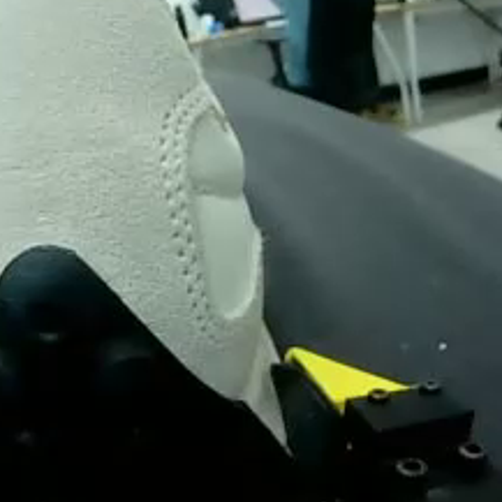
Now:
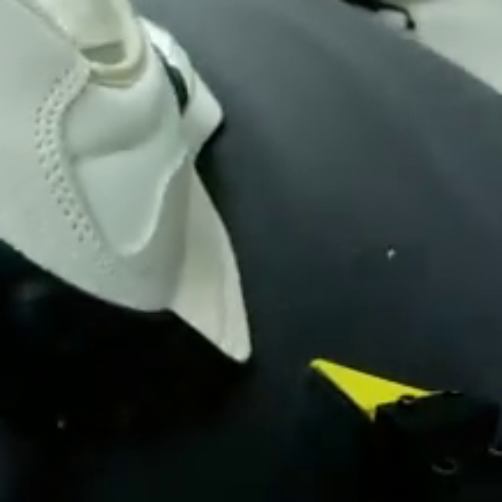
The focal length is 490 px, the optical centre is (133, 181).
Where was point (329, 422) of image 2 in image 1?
on the gripper
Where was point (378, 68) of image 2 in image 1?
[400, 171]
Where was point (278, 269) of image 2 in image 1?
hidden
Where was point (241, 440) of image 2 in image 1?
out of view
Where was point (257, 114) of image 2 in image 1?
[282, 214]
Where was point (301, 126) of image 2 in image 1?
[330, 225]
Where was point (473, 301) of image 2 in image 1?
out of view
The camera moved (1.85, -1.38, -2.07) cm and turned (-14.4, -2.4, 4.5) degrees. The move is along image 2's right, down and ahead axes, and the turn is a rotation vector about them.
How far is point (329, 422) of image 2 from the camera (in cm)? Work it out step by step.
Match in image 1: it moves with the camera, so can't triangulate
Estimated depth ≈ 8.7 cm
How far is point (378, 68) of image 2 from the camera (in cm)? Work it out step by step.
Match in image 1: (400, 171)
Lens distortion: too large to triangulate
Estimated depth ≈ 26.2 cm
